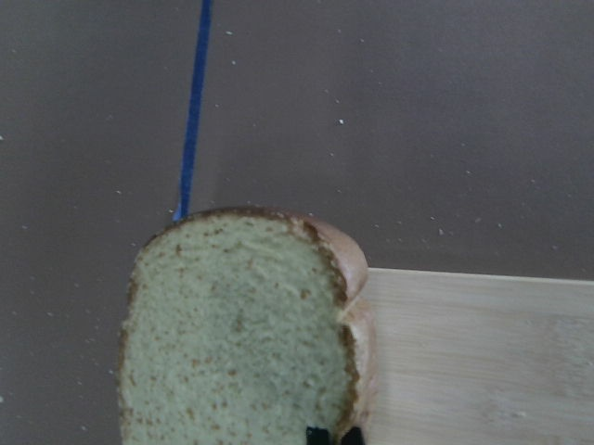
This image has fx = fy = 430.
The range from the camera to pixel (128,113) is 295 mm.
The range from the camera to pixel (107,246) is 294 mm.
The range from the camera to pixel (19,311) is 312 mm.
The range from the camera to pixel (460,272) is 240 mm.
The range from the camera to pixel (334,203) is 260 mm.
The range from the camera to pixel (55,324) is 303 mm.
